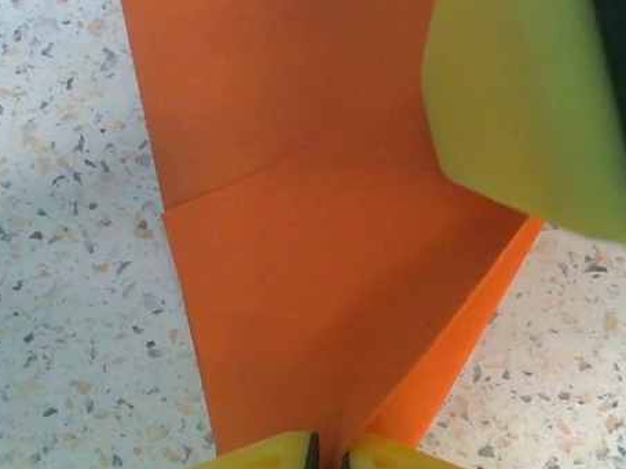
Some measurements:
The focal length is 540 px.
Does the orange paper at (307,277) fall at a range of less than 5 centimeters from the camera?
No
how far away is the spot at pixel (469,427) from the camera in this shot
About 10.1 centimeters
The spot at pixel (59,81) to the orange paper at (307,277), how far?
About 7.1 centimeters
